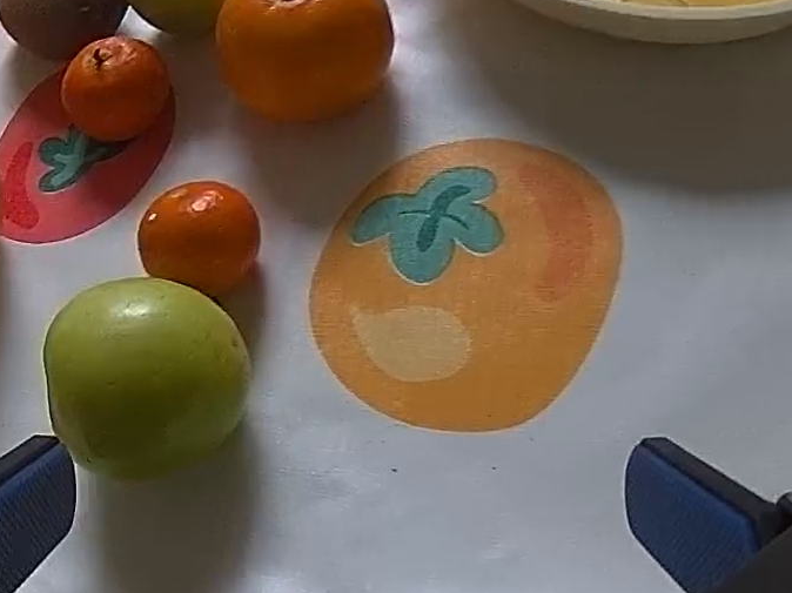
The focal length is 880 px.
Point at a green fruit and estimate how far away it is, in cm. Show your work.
Position in the image: (145, 366)
Edges: (48, 389), (249, 363)
Size in pixels = sqrt((249 - 48)**2 + (389 - 363)**2) = 203 px
True size ~ 5.4 cm
Depth = focal length * true size / size in pixels = 880 * 5.4 / 203 = 23.4 cm
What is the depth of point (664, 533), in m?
0.12
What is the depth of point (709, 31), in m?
0.26
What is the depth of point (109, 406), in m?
0.21
